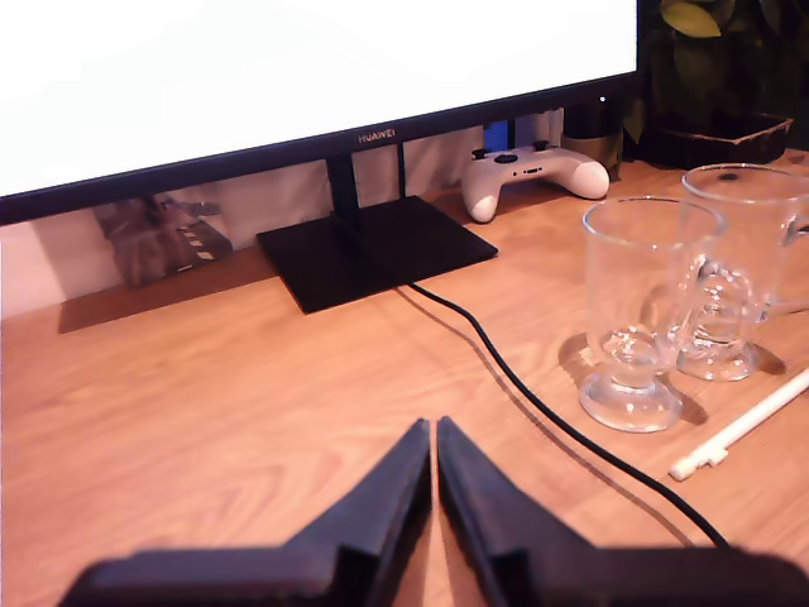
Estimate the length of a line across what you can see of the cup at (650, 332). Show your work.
Actual span ~ 12.2 cm
Endpoints: (648, 432), (654, 198)
Span in the image = sqrt((654 - 648)**2 + (432 - 198)**2) = 234 px
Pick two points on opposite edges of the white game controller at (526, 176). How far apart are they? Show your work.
Actual span ~ 14.1 cm
Endpoints: (463, 190), (596, 162)
Span in the image = sqrt((596 - 463)**2 + (190 - 162)**2) = 136 px
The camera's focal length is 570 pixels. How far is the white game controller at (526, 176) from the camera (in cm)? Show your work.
Depth = focal length * actual span / span in the image = 570 * 14.1 / 136 = 59.1 cm
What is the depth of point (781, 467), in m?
0.27
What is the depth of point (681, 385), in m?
0.33
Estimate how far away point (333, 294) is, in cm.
45.0
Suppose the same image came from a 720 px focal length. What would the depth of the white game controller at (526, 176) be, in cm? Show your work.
Depth = focal length * actual span / span in the image = 720 * 14.1 / 136 = 74.6 cm
